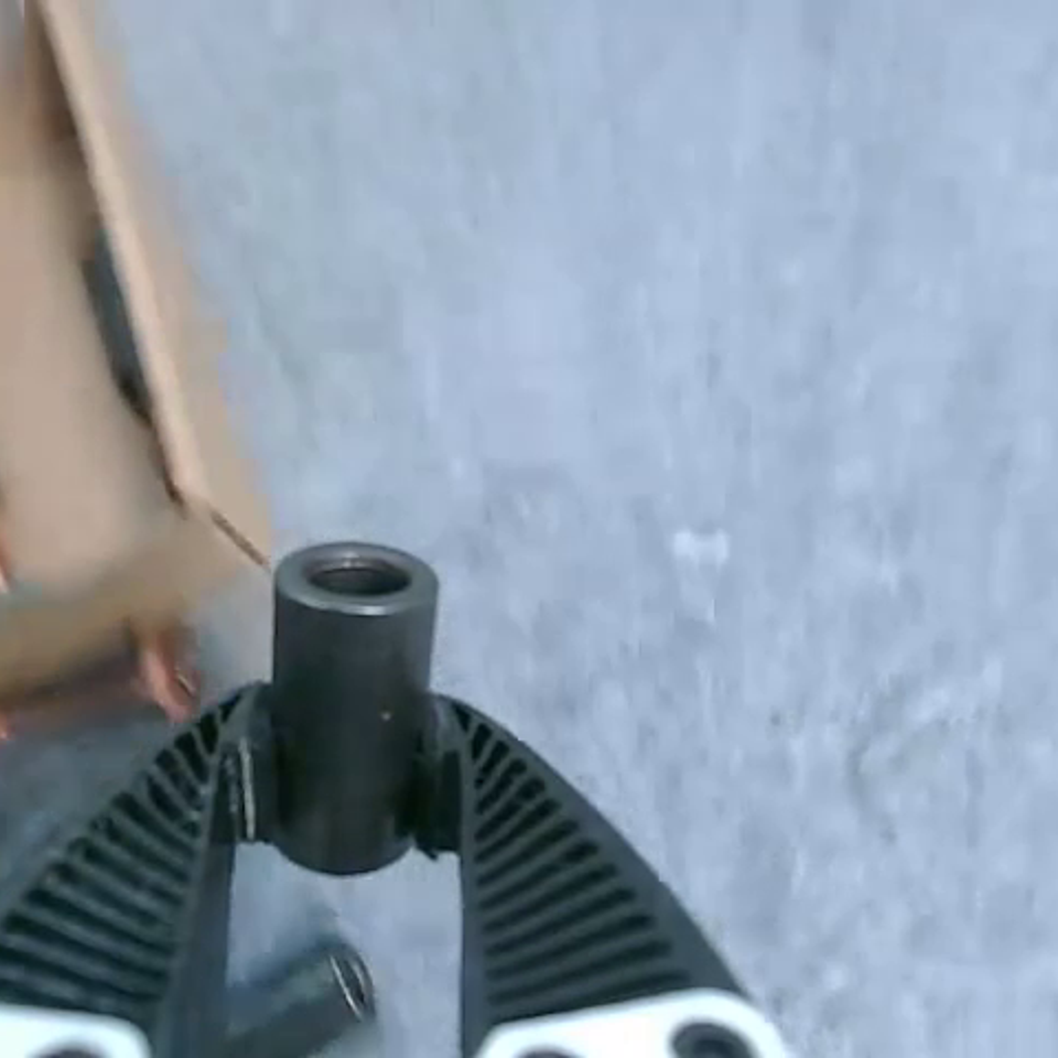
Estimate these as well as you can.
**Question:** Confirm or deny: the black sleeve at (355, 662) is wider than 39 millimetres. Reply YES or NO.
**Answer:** NO

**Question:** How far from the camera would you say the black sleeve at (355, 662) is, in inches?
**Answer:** Somewhere near 4.4 inches.

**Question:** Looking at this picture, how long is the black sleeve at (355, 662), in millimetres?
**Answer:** Estimated 40 millimetres.

